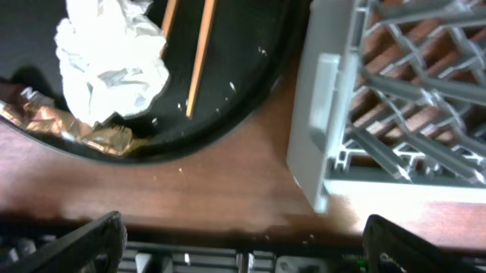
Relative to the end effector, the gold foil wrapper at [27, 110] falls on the left.
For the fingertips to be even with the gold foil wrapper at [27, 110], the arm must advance 16.0 cm.
